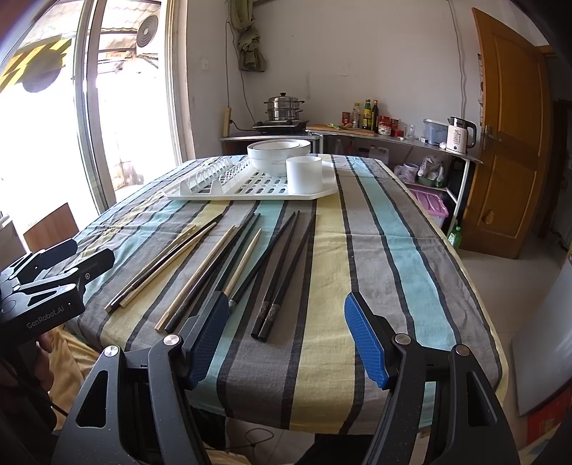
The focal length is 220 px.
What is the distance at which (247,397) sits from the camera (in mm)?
131

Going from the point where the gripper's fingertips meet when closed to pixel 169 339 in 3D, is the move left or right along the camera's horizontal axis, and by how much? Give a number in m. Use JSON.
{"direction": "left", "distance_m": 0.046}

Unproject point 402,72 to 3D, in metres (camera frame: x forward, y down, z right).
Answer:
(1.141, -1.286, 0.907)

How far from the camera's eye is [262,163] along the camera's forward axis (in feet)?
1.559

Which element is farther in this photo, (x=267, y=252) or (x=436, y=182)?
(x=436, y=182)

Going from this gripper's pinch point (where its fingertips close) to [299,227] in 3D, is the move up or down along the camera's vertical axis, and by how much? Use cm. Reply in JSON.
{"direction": "up", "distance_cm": 5.5}

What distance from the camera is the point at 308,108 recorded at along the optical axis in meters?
1.581

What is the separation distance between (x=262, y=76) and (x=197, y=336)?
2.058 m

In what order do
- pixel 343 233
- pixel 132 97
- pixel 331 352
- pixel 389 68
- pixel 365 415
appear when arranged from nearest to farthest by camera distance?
pixel 365 415 → pixel 331 352 → pixel 343 233 → pixel 389 68 → pixel 132 97

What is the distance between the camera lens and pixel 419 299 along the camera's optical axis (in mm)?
195

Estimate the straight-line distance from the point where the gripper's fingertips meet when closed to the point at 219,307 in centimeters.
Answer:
4.3

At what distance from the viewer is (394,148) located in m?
1.466

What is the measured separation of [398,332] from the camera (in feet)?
0.546

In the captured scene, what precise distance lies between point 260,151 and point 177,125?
1.115 meters

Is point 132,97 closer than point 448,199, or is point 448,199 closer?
point 448,199

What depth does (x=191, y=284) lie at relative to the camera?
0.746 feet

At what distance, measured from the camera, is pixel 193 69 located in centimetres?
101.9

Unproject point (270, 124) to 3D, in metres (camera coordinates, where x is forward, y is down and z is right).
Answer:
(1.374, -0.796, -0.095)

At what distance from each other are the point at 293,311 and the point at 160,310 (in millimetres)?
138

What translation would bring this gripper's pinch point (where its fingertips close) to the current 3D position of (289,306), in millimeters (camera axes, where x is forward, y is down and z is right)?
(76, 27, 4)

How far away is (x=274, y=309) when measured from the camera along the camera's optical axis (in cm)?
19.5

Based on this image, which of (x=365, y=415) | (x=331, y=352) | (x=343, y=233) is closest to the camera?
(x=365, y=415)

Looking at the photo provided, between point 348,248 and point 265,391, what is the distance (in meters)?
0.200

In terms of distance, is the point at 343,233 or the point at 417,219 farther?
the point at 417,219

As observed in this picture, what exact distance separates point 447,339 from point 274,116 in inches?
63.94

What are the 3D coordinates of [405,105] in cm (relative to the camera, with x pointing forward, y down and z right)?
(127.3, -103.6, 93.9)

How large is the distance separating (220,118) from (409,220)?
153.4 centimetres
